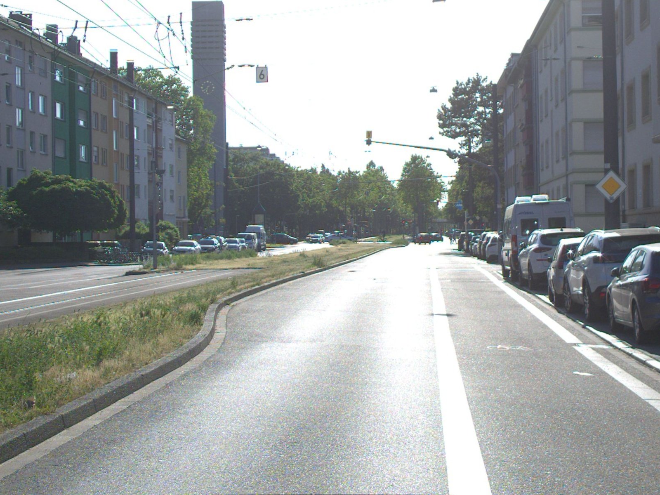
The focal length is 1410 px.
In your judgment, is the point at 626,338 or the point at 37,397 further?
the point at 626,338

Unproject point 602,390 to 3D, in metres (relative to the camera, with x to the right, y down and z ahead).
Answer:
(2.82, 1.47, 14.66)

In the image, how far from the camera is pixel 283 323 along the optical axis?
76.3 ft

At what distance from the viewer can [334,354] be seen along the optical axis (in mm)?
17809

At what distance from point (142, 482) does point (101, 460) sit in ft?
2.50

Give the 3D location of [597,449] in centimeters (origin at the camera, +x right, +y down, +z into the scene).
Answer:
(199, 149, 1052)

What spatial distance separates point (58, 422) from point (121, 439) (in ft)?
1.62

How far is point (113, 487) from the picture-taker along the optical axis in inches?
336

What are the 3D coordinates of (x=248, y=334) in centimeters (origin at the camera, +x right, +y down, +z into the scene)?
(-121, 126, 2077)

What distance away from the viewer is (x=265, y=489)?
8480mm

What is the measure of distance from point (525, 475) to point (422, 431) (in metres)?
1.99

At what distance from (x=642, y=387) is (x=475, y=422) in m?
3.94

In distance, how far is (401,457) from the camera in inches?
391

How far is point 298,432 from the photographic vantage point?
10.9 meters

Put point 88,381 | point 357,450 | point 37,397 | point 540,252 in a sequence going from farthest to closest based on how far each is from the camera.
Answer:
point 540,252, point 88,381, point 37,397, point 357,450

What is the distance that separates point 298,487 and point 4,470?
1869 millimetres

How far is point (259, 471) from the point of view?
9.15 meters

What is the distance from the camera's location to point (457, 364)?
1713 centimetres

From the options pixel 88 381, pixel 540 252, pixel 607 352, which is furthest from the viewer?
pixel 540 252

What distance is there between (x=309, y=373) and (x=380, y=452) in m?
5.39

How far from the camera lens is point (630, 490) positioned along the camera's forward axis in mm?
8928

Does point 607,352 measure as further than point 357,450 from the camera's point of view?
Yes
